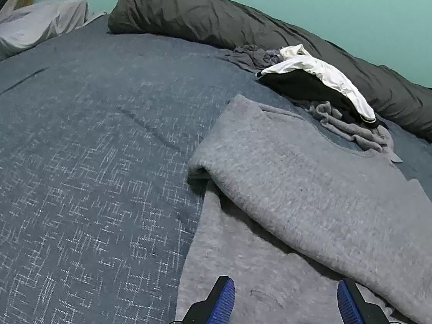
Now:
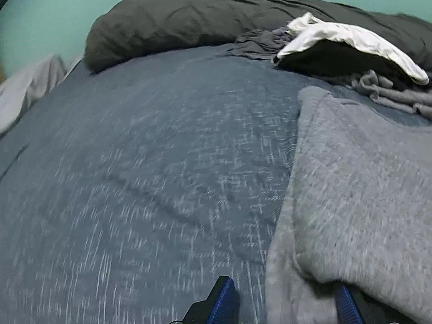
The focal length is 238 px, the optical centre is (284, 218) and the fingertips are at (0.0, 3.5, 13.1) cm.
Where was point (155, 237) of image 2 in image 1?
[149, 148]
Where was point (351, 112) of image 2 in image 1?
[298, 124]
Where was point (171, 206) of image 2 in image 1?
[163, 137]
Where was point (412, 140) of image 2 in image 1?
[337, 154]
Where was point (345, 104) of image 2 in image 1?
[294, 117]
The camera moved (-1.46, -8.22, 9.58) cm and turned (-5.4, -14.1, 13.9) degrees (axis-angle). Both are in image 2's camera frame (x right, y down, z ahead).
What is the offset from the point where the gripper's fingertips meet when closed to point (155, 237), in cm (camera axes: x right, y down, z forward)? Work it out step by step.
Same point in image 1: (149, 148)
Lens distortion: too large to triangulate
Estimated depth ≈ 15.5 cm
Right of the camera ≈ -9.4 cm
Down from the camera ≈ 1.3 cm
From the fingertips = (right, down, depth) − fingertips = (-9.4, 1.3, 15.5) − (0.0, 3.5, 13.1) = (-9.4, -2.2, 2.4) cm
Between the fingers? no
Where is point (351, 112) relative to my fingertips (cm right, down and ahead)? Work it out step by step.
Same point in image 1: (298, 124)
Lens distortion: too large to triangulate
Estimated depth ≈ 27.1 cm
Right of the camera ≈ 8.4 cm
Down from the camera ≈ -13.4 cm
From the fingertips = (right, down, depth) − fingertips = (8.4, -13.4, 27.1) − (0.0, 3.5, 13.1) = (8.4, -16.9, 14.0) cm
Between the fingers? no
